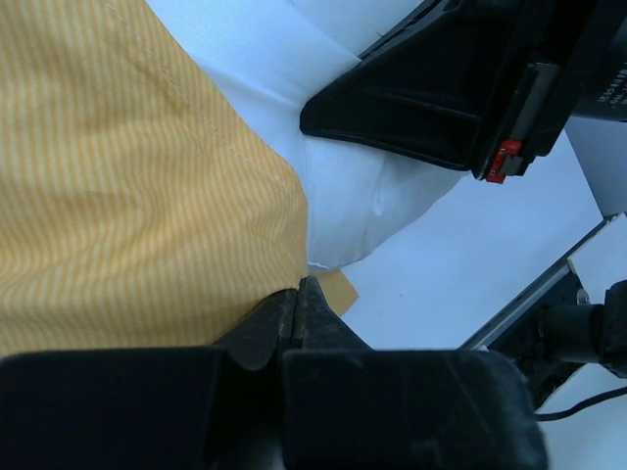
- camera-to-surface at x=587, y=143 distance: 60 centimeters
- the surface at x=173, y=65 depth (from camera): 15 centimeters
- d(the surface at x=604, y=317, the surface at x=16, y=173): 47 centimeters
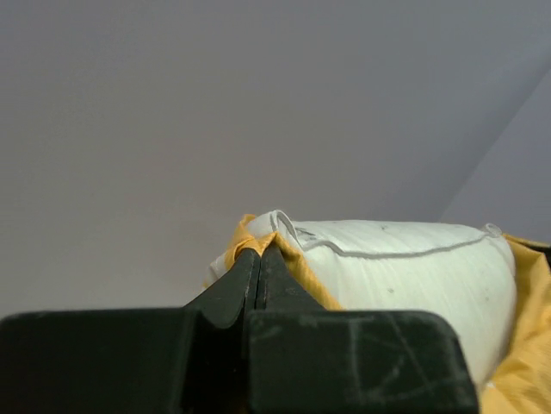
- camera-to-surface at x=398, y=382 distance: 3 centimeters
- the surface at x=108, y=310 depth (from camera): 3 centimeters
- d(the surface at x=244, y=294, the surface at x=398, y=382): 6 centimeters
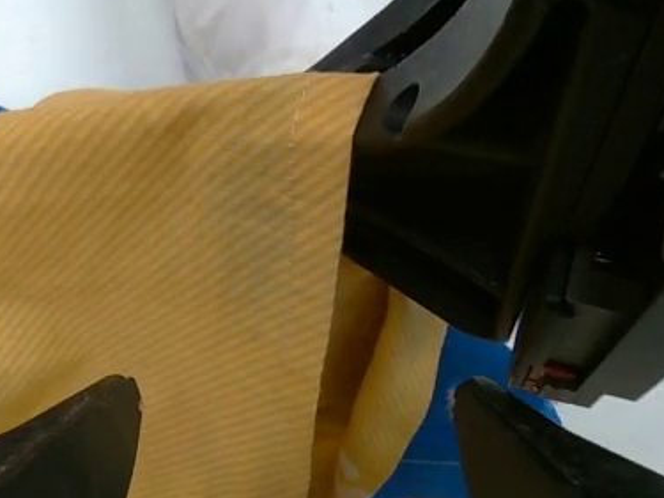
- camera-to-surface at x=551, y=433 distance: 11 centimeters
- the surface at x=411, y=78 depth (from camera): 11 centimeters
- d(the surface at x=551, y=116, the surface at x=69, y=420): 9 centimeters
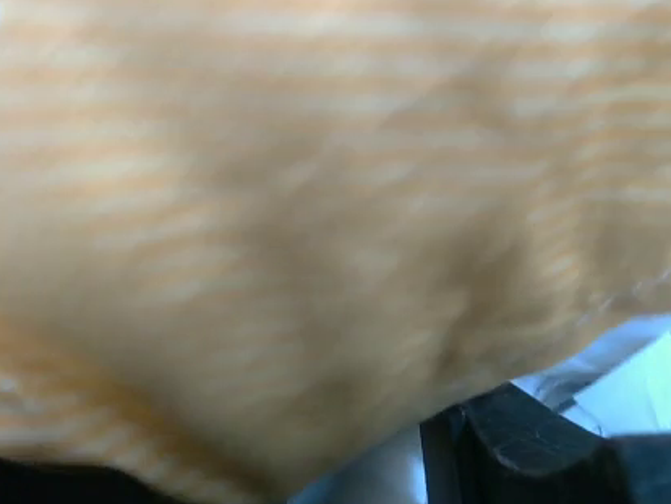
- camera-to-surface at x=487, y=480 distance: 8 centimeters
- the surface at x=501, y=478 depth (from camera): 7 centimeters
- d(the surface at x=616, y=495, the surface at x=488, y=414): 4 centimeters
